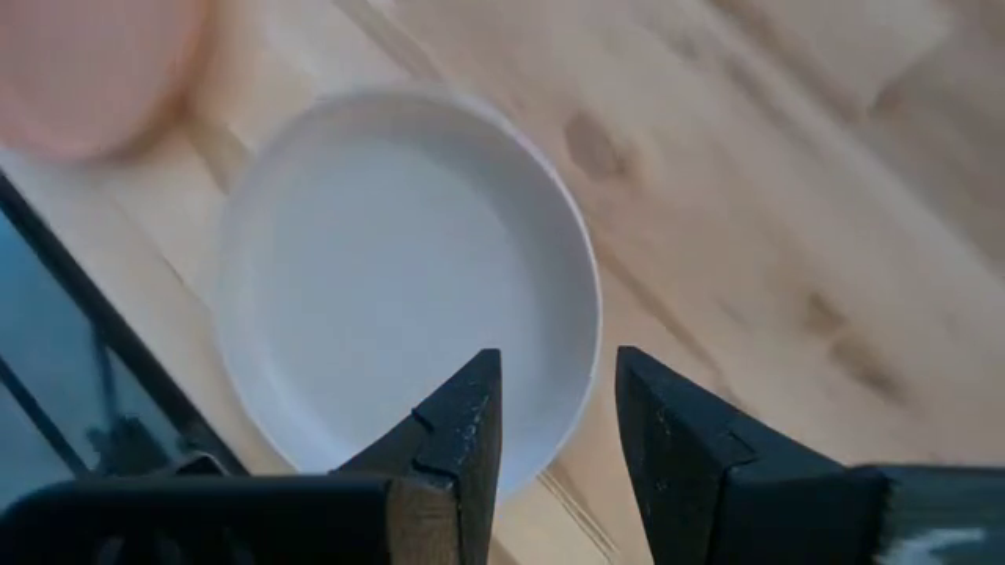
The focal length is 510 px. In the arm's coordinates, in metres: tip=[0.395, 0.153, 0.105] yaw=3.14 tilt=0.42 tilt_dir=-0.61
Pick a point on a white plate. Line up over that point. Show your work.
White plate: pixel (405, 250)
Spot straight below the gripper: (629, 299)
Offset right in the image ≈ -0.100 m
Offset up in the image ≈ 0.019 m
Image right, in the arm's axes = (cos(yaw), sin(yaw)) = (cos(3.14), sin(3.14)) = (-1.000, 0.002)
Image up, in the arm's axes = (-sin(yaw), cos(yaw)) = (-0.002, -1.000)
Move = offset right × image right + offset up × image up = -0.100 × (-1.000, 0.002) + 0.019 × (-0.002, -1.000) = (0.100, -0.019) m
Goal = tip + move = (0.395, 0.153) + (0.100, -0.019) = (0.495, 0.134) m
Length of the move = √(0.100² + (-0.019)²) = 0.102 m
Lined up before moving (within 0.02 m)? 0.102 ≥ 0.02, so no
